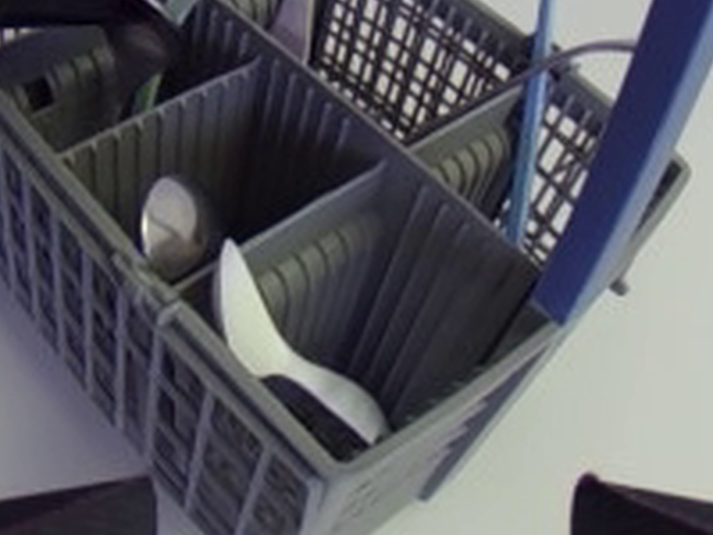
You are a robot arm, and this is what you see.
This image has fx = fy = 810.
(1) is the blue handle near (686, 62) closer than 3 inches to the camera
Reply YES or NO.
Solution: NO
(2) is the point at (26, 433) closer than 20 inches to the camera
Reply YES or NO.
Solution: YES
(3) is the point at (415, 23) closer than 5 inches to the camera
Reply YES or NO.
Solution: NO
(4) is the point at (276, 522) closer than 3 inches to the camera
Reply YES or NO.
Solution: NO
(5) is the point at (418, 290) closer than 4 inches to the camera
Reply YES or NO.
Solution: NO
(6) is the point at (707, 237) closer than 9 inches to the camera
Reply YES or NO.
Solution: NO
